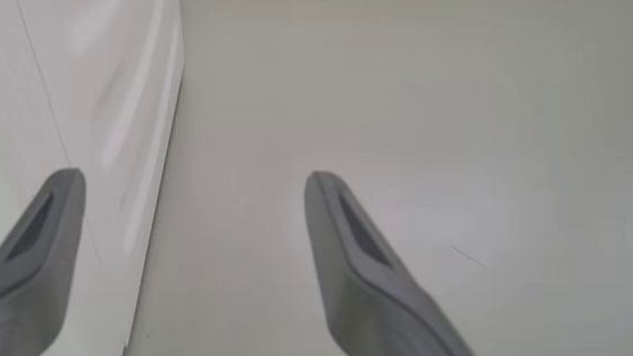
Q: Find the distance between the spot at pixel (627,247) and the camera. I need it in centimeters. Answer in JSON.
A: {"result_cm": 57.1}
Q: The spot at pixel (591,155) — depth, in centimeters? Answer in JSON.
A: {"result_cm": 65.2}
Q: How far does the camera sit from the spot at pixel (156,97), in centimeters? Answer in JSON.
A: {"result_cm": 52.4}
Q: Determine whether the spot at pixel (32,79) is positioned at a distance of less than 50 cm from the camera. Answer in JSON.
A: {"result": true}
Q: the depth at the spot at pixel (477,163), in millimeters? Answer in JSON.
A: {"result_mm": 633}
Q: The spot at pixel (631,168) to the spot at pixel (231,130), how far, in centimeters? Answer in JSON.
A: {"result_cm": 40.7}
